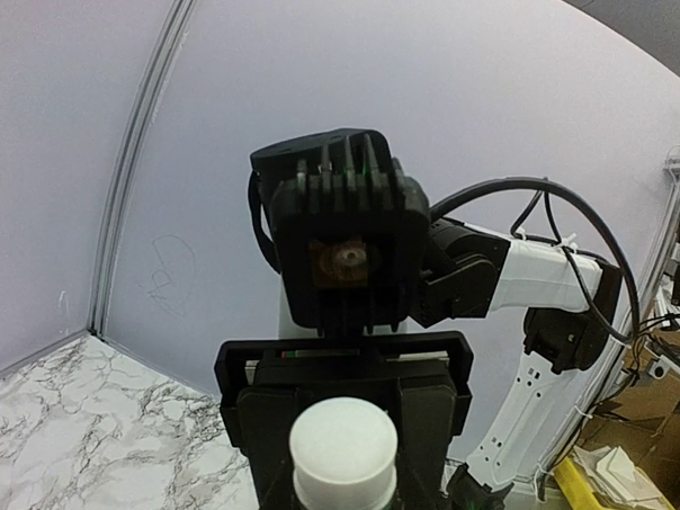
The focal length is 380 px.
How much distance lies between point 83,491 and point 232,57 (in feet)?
2.368

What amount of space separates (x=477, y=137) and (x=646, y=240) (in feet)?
1.311

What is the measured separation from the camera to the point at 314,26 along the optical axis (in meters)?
0.596

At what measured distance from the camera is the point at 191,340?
27.60 inches

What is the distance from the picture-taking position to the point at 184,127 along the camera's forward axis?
2.122 ft

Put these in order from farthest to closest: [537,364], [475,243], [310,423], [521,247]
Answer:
[537,364]
[521,247]
[475,243]
[310,423]

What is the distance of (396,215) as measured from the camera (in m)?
0.085

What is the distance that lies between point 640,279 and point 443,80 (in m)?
0.534

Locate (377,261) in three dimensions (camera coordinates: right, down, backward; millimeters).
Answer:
(10, 2, -96)

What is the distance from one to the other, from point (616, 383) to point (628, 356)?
0.065 m

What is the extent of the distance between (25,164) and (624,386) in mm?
1144

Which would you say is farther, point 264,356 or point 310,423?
point 264,356

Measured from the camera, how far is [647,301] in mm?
568

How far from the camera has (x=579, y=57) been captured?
546mm

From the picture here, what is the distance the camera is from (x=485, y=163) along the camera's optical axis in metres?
0.597

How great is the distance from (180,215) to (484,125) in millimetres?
567

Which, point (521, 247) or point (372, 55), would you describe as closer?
point (521, 247)

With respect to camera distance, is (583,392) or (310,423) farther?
(583,392)

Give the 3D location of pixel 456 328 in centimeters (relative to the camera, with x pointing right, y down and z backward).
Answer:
(20.6, 12.8, -64.2)

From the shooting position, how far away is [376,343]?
0.478 feet

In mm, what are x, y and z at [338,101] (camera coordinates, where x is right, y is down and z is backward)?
(-3, -259, -611)

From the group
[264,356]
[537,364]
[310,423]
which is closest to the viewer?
[310,423]

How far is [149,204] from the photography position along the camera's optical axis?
675 millimetres
